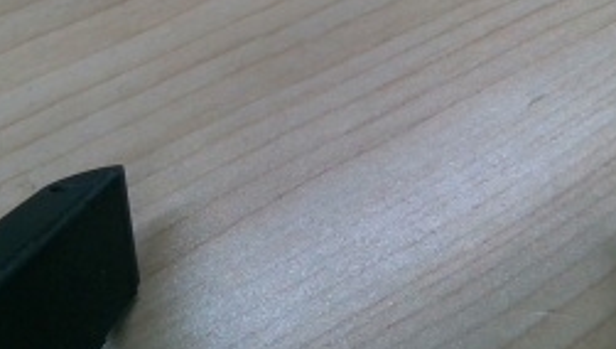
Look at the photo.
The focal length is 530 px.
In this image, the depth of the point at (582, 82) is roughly 10.0 cm.
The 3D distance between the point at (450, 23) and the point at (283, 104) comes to 3.9 cm.
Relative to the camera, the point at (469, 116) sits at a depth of 9.8 cm.
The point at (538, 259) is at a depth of 8.7 cm.
